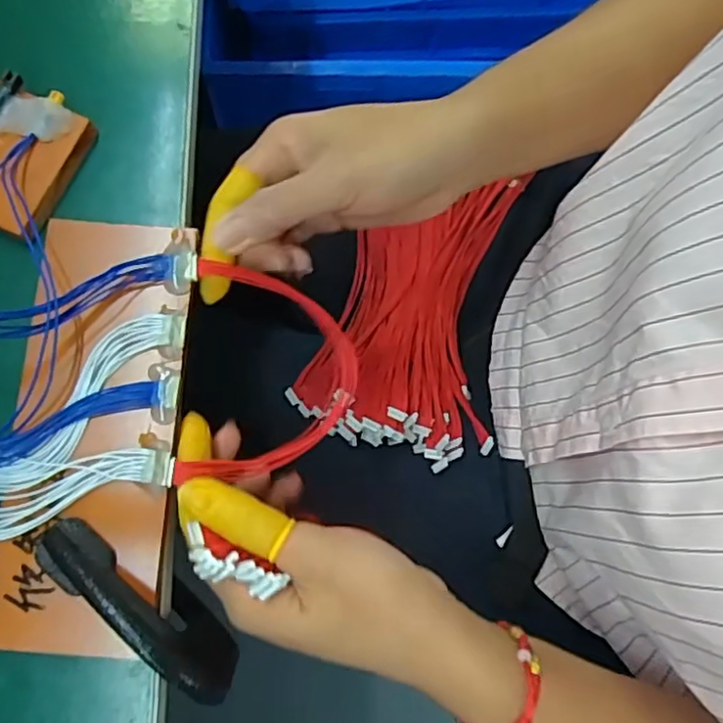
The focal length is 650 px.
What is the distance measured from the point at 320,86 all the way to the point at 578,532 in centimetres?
54.8

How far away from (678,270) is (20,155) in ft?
1.00

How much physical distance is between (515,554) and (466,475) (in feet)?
0.18

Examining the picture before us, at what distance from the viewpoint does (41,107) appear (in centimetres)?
31.1

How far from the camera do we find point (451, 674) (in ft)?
0.88

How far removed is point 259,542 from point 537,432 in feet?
0.56

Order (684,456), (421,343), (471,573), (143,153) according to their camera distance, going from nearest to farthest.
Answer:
(684,456) < (143,153) < (471,573) < (421,343)

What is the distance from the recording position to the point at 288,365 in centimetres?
43.6

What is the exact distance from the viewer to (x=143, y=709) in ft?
0.88

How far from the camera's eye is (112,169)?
1.063ft

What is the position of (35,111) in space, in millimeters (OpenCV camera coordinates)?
(-164, -126, 311)

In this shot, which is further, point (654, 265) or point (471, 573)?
point (471, 573)

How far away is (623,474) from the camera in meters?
0.28

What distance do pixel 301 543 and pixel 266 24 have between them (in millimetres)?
632

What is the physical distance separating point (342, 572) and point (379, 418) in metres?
0.15

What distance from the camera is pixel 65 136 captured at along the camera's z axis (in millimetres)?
315

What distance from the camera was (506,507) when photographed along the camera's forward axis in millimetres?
407

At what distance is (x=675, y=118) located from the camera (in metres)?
0.31

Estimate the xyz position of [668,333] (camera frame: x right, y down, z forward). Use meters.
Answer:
(0.118, -0.011, 0.267)

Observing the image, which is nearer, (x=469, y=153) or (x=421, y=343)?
(x=469, y=153)

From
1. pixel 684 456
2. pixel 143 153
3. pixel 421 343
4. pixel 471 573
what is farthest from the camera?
pixel 421 343

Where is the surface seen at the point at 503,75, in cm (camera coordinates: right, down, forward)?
(7.0, -14.4, 34.0)
